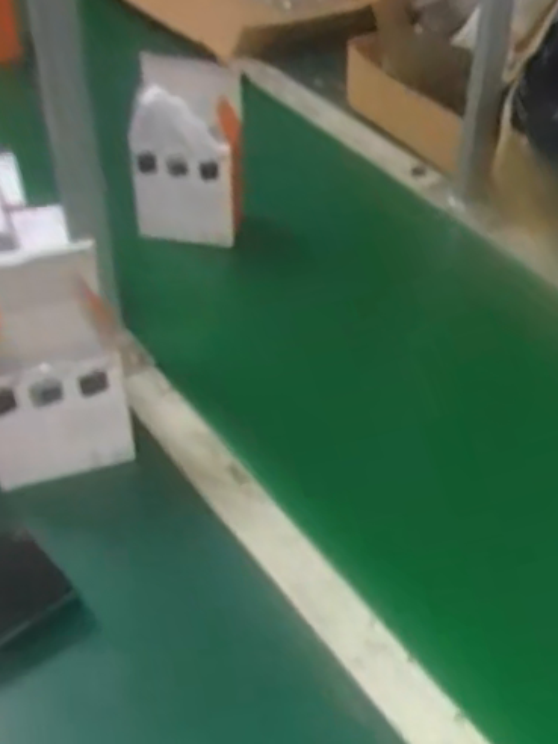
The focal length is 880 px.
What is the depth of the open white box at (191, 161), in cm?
84.5
